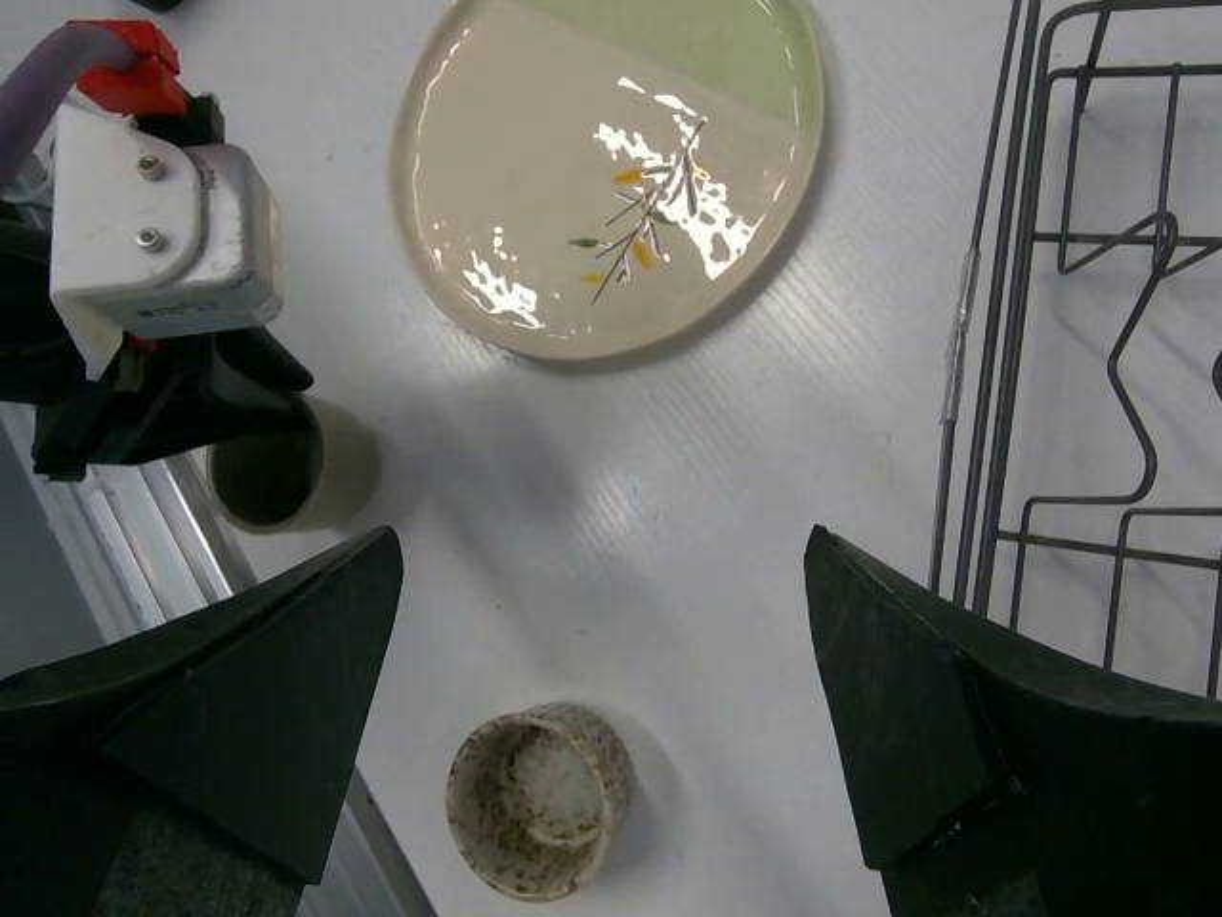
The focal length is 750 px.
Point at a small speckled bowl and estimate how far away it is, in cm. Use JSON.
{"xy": [541, 778], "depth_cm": 32.8}
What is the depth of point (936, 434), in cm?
29.5
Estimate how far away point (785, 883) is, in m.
0.298
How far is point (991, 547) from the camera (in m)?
0.284
